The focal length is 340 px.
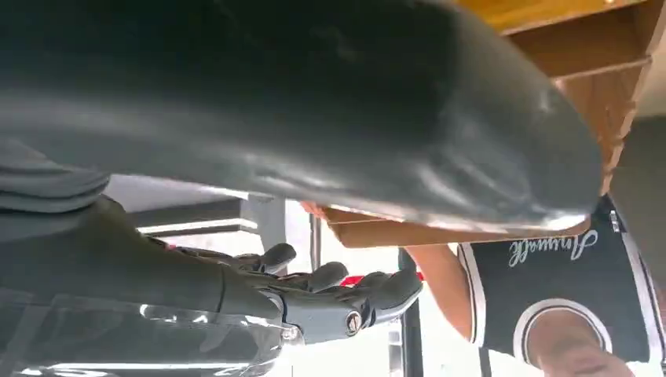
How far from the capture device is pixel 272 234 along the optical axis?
53.35 inches
